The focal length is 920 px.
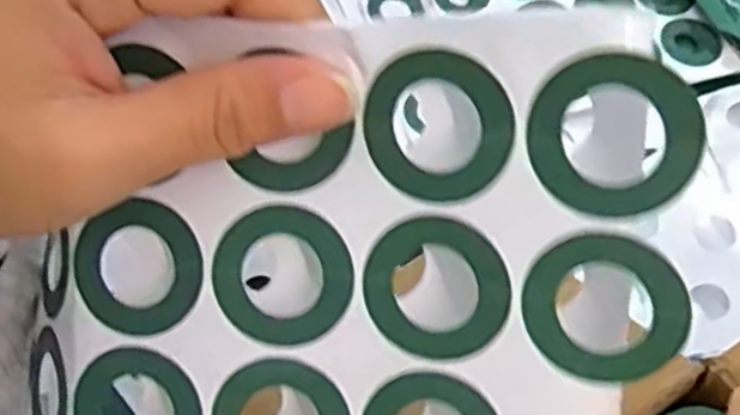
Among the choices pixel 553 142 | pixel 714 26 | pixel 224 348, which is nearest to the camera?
pixel 553 142

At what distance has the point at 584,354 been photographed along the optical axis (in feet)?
0.605

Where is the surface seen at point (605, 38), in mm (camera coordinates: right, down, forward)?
(42, -30, 167)

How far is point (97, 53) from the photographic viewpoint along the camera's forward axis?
0.585 feet

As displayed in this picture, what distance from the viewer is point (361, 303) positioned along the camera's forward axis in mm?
199

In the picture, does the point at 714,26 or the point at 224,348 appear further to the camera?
the point at 714,26

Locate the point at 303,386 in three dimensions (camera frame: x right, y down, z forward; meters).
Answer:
(-0.015, 0.040, 0.204)

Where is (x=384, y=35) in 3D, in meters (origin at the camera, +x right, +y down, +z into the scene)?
(0.003, -0.034, 0.183)

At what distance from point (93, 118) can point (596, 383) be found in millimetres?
112

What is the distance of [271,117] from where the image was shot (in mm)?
187

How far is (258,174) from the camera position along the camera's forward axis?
19.8 cm

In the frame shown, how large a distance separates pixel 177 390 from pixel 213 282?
2.7 centimetres

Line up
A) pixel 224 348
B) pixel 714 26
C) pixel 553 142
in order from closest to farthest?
pixel 553 142 < pixel 224 348 < pixel 714 26

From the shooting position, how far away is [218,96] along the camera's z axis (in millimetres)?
183

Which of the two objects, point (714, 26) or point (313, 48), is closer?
point (313, 48)

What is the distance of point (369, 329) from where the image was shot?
200 mm

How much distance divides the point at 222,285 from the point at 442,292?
0.161ft

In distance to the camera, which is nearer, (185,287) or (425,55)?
(425,55)

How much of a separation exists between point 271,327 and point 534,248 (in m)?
0.061

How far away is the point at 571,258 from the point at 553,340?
0.058 feet

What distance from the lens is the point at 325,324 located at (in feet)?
0.660

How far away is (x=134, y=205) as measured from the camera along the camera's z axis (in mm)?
204

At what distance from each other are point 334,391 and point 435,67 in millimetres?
75
